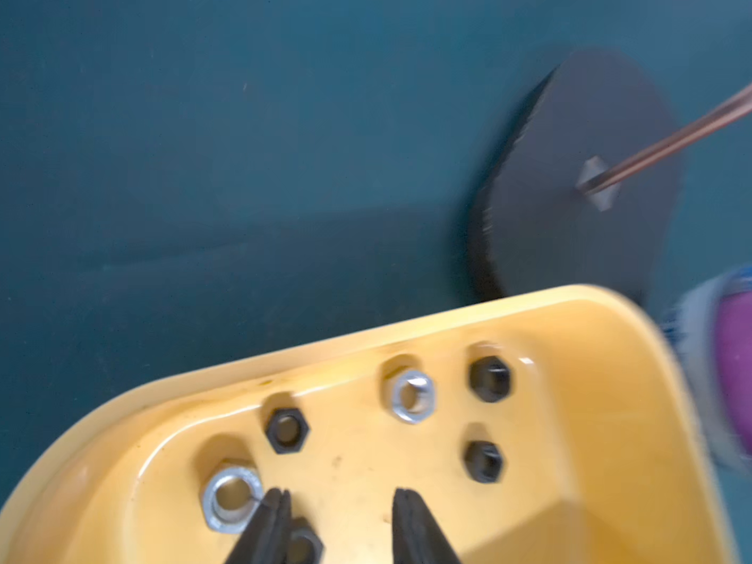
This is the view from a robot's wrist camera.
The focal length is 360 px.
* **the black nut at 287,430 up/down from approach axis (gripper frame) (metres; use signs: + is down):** 0.028
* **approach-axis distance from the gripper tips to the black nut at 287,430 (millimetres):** 57
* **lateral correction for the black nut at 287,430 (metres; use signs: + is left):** 0.025
